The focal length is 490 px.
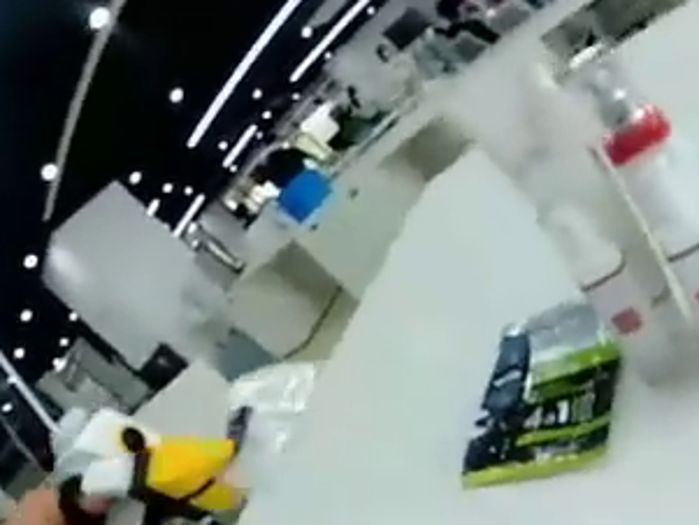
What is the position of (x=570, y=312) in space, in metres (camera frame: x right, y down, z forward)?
(0.172, 0.033, 0.350)

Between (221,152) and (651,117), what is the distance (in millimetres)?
5760

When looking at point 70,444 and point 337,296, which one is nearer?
point 70,444

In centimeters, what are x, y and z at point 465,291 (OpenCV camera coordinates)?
(13.0, 3.0, 53.7)

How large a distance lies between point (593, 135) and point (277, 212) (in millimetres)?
3262

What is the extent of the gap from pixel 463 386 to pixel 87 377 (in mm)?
5396

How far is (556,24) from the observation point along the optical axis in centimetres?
195.1

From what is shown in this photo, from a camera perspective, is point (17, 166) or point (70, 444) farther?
point (17, 166)

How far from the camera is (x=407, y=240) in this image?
0.91 meters

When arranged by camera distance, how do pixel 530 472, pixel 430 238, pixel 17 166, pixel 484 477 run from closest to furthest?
pixel 530 472 < pixel 484 477 < pixel 430 238 < pixel 17 166

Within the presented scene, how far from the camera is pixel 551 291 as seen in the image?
39.6 cm

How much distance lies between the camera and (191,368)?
2049 millimetres

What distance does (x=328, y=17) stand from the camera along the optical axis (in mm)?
5497

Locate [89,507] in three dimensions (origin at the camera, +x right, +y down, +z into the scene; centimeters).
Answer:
(-14.7, 13.3, 21.9)

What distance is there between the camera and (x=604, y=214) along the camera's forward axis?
0.715 feet

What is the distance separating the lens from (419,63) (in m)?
5.07

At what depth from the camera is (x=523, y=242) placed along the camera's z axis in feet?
1.68

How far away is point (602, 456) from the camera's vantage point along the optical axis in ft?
0.74

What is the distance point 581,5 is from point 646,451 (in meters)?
2.27

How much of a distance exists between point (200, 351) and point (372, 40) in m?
3.96

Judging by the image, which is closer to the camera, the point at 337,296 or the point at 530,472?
the point at 530,472

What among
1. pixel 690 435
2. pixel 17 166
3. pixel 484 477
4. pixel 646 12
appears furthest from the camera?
pixel 17 166

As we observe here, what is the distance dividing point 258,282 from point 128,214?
1.71 meters
